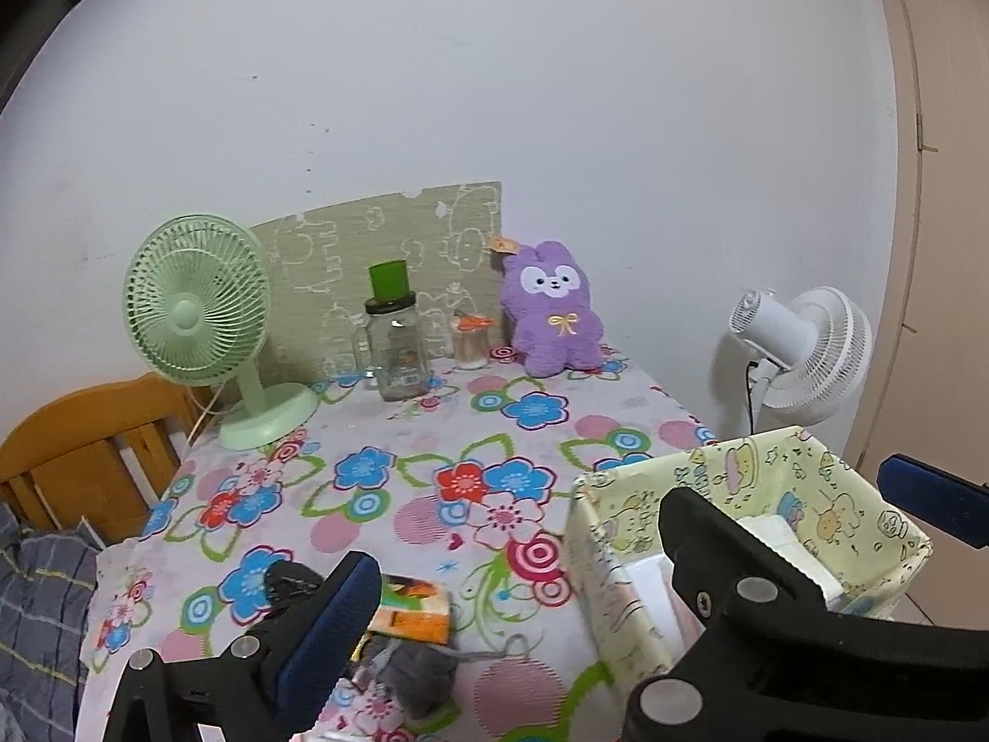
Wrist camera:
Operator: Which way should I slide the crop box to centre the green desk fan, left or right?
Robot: left
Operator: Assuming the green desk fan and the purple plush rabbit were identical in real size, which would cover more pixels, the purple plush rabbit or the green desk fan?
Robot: the green desk fan
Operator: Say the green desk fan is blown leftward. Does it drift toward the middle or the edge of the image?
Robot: the edge
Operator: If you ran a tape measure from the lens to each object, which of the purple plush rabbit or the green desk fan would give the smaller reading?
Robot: the green desk fan
